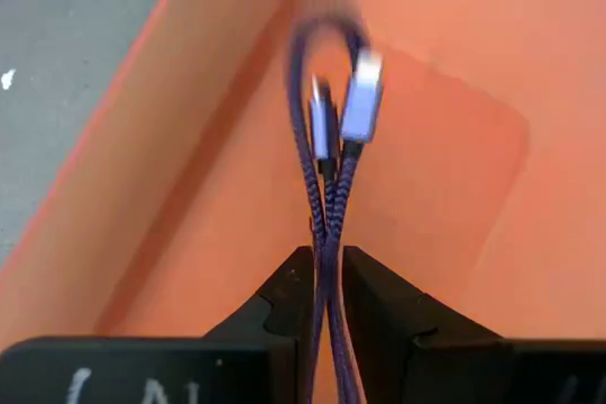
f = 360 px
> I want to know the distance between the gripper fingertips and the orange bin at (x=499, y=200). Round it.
It measures 8 cm.
